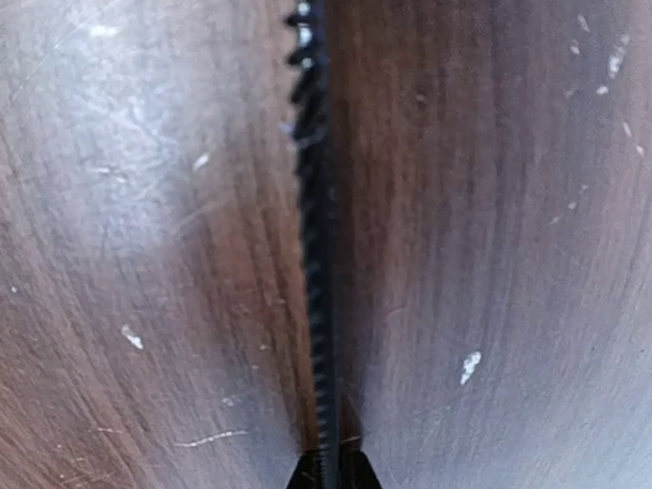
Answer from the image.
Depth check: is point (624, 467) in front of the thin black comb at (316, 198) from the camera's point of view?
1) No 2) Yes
1)
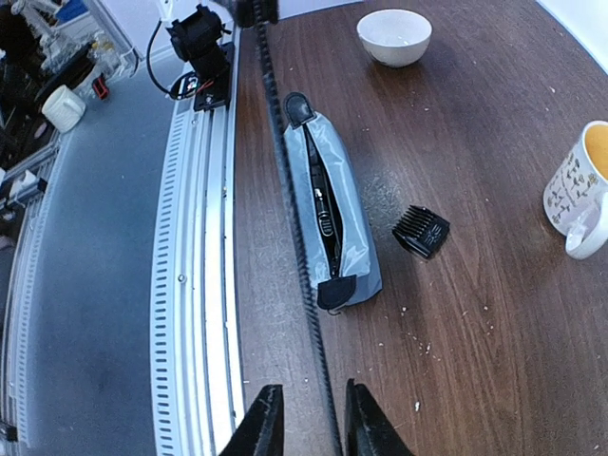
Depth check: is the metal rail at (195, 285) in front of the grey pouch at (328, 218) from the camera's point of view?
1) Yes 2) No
2)
